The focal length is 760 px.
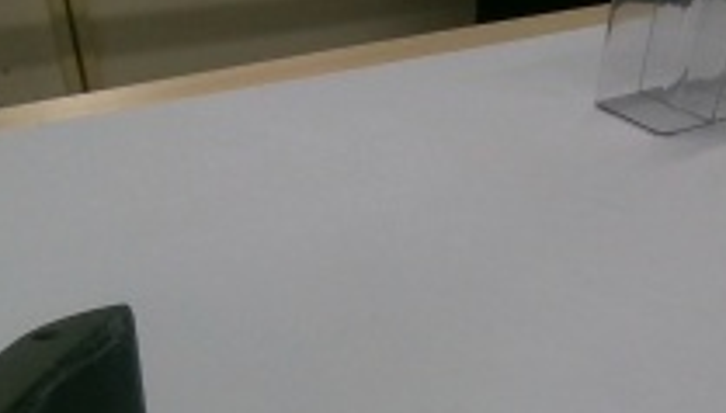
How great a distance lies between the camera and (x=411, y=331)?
26.7cm

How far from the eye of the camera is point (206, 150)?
0.40 metres

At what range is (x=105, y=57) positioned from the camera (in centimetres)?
152.4

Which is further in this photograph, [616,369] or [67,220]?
[67,220]

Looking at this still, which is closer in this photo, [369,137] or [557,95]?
[369,137]

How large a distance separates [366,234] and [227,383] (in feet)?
0.34

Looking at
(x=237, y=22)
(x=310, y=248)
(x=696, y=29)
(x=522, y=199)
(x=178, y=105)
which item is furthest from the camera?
(x=237, y=22)

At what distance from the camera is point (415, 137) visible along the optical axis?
0.42 meters

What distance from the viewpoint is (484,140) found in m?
0.41

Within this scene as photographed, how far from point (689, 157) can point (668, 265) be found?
116 millimetres

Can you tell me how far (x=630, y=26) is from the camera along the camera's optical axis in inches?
16.71

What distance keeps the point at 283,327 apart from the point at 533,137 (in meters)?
0.21

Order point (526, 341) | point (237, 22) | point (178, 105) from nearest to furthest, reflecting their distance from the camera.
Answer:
point (526, 341)
point (178, 105)
point (237, 22)

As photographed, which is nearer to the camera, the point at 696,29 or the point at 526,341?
the point at 526,341

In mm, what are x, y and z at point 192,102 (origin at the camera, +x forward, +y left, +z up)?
(455, 97, 59)

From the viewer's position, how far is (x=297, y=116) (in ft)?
1.44

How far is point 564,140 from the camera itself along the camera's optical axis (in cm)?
41.7

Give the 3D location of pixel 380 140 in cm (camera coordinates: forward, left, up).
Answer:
(41.3, -1.0, 3.5)

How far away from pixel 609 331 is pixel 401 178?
14.0 cm

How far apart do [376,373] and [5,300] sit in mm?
142

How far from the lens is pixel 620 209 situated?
0.35 meters

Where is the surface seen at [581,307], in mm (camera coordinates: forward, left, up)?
(279, -83, -38)

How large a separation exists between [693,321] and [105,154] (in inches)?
11.28
